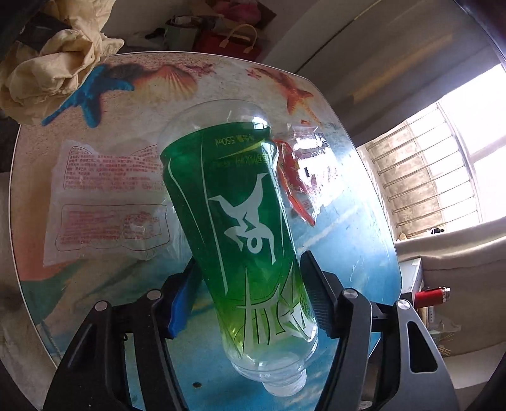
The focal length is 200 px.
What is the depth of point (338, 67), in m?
0.816
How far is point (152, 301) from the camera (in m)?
0.069
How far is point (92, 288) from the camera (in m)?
0.104
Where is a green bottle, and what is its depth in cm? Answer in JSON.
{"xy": [218, 156], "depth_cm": 8.9}
